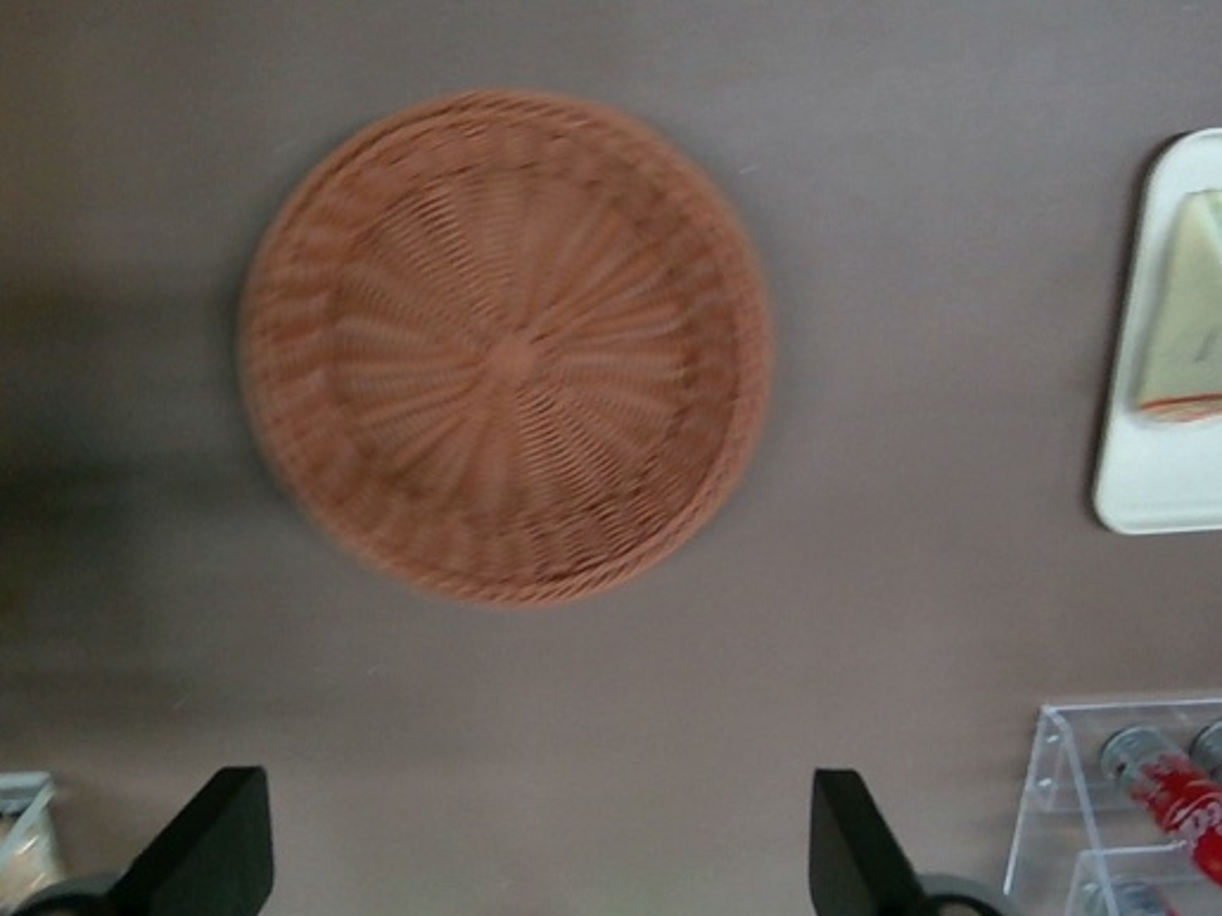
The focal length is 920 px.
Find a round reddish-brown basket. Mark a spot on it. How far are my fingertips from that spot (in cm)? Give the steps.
Where the fingertips would meet: pixel (548, 784), depth ≈ 16.3 cm
Round reddish-brown basket: pixel (506, 316), depth ≈ 54.9 cm
Ahead = object depth - fingertip depth = 54.9 - 16.3 = 38.6 cm
Right of the fingertips ≈ -5.3 cm
Down from the fingertips ≈ -15.5 cm
Total distance = √(ahead² + right² + down²) = √(38.6² + (-5.3)² + (-15.5)²) = 41.9 cm
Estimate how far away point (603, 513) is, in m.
0.58
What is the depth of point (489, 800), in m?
0.68
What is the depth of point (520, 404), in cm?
56.8
